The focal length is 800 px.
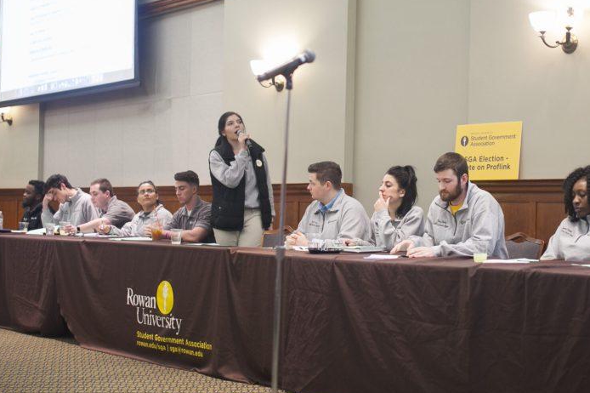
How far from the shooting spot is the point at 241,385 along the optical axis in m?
3.78

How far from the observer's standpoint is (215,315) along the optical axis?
155 inches

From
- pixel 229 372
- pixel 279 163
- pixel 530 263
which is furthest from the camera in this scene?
pixel 279 163

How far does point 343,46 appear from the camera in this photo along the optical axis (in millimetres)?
6303

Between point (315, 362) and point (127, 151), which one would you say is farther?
point (127, 151)

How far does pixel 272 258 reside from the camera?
11.7 ft

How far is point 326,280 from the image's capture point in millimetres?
3385

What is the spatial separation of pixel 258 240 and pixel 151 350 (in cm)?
101

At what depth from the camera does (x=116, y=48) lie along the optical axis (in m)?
8.23

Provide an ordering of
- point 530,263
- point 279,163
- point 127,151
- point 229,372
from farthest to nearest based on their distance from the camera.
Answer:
point 127,151
point 279,163
point 229,372
point 530,263

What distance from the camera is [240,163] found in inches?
191

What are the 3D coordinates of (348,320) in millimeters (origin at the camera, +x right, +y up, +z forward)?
(220, -510, 3282)

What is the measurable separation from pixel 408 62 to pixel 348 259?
300 cm

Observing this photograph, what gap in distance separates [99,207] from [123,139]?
1.44 metres

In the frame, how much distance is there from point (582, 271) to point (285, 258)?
1.40 m

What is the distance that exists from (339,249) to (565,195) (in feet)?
3.57

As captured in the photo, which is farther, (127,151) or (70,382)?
(127,151)

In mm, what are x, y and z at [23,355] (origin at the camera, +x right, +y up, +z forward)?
(-1511, -895, 4639)

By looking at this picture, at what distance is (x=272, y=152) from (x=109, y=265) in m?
2.52

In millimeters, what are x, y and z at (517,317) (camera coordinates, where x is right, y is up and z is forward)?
(764, -417, 2686)

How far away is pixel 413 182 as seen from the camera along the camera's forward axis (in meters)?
4.46

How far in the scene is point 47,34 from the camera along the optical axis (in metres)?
9.17

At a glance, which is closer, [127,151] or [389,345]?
[389,345]
